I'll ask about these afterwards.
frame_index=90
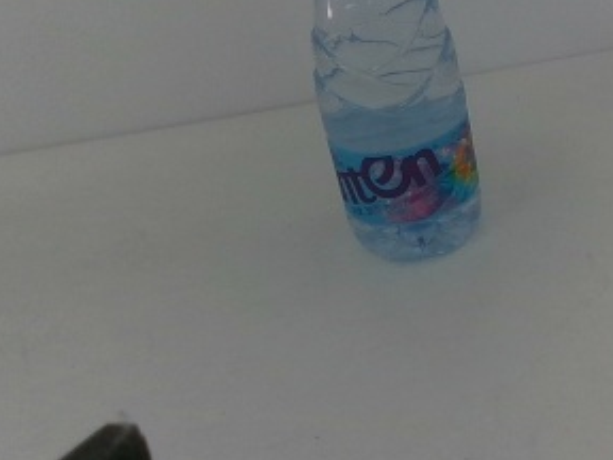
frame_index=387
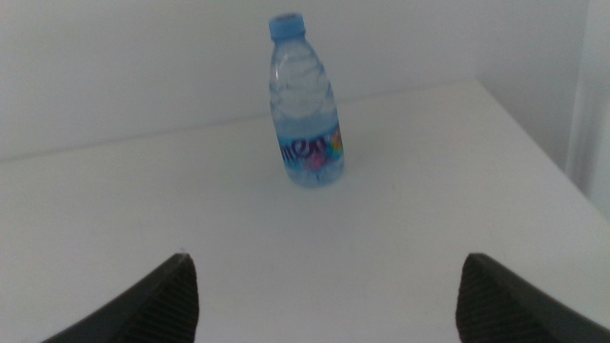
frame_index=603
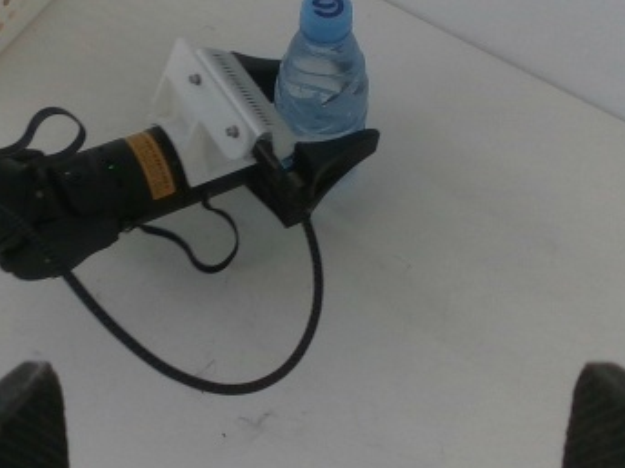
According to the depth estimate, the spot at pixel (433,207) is 640 millimeters from the camera.
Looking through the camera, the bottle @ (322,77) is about 522 millimeters away.
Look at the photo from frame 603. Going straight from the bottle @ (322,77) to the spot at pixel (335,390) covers 210 millimeters.
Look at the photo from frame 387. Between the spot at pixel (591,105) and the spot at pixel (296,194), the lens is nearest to the spot at pixel (296,194).
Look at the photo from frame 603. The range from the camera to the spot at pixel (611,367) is 116 millimeters.
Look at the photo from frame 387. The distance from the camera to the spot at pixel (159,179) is 537 millimeters.
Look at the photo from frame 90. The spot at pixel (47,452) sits 401 millimeters from the camera.
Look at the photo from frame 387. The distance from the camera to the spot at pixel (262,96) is 646 millimeters.
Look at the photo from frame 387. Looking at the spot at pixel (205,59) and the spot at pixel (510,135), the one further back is the spot at pixel (205,59).
